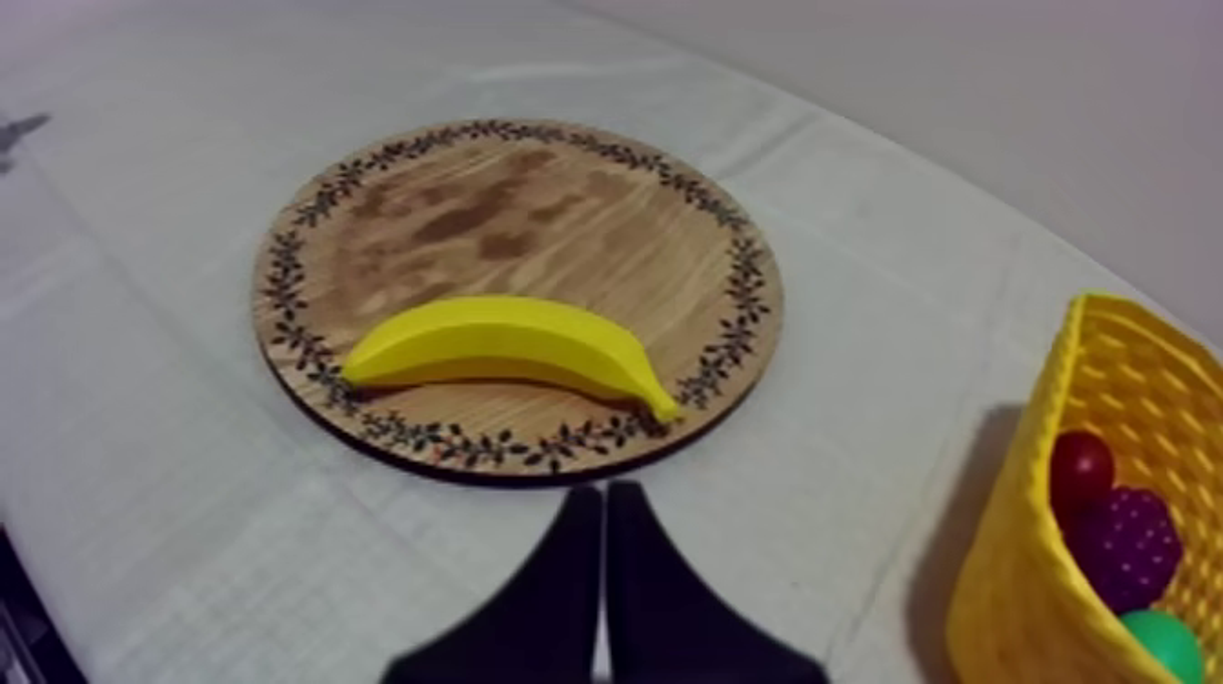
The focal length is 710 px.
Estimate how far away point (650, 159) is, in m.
0.482
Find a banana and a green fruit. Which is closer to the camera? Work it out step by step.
Banana: at (494, 335), depth ≈ 31.6 cm
Green fruit: at (1162, 632), depth ≈ 23.1 cm
Depths: 23.1 < 31.6
Closer: green fruit
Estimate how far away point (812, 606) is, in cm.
28.1
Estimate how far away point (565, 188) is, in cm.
45.7
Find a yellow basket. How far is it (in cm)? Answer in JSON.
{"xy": [1131, 379], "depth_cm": 31.9}
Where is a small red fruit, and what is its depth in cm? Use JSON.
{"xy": [1080, 468], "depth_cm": 30.6}
